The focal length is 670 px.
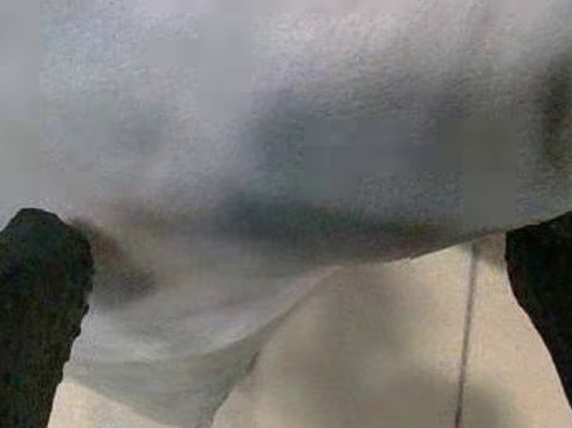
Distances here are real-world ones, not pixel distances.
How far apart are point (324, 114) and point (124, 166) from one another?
3.1 cm

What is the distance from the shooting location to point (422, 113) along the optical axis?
7.0cm

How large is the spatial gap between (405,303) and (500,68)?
0.445m

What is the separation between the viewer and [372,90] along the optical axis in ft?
0.228

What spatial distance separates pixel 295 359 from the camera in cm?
48.7

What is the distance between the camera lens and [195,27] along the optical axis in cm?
7.7

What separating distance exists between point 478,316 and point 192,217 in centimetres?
44.0

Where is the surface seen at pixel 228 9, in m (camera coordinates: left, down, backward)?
(0.006, -0.023, -0.073)

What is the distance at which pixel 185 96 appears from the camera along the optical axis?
8.4 centimetres

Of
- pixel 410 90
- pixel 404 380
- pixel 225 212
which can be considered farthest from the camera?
pixel 404 380

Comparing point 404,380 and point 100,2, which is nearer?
point 100,2

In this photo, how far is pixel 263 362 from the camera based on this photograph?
0.485m

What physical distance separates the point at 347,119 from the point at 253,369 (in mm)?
430

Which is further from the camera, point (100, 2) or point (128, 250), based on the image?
point (128, 250)

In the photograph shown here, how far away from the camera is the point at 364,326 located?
19.50 inches

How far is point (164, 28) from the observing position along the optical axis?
80 mm

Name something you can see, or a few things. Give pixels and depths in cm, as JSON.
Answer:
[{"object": "pillow", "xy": [219, 52], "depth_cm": 7.6}]

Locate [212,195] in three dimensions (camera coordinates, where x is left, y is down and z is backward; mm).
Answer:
(10, -3, -91)
